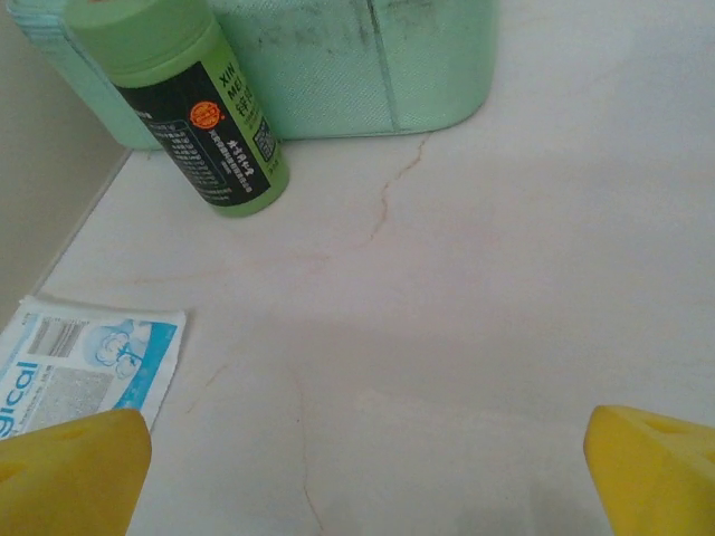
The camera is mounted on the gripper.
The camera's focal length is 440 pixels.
Prompt: Give the two-axis move, ignoring depth, that centers the gripper on the mint case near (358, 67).
Response: The in-plane displacement between the gripper axis and the mint case amounts to 0.3 centimeters left and 6.8 centimeters up.

Prompt: you're the gripper. is the green bottle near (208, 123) less than 8 centimeters from your fingertips?
Response: no

Prompt: how much distance between gripper fingers and the sachet
Response: Distance from the claw tips to the sachet is estimated at 16.5 centimeters.

Prompt: In gripper-forward terms, how far away is the mint case from the tips?
Response: The mint case lies ahead of the gripper tips, along the gripper axis, by 15.7 centimeters.

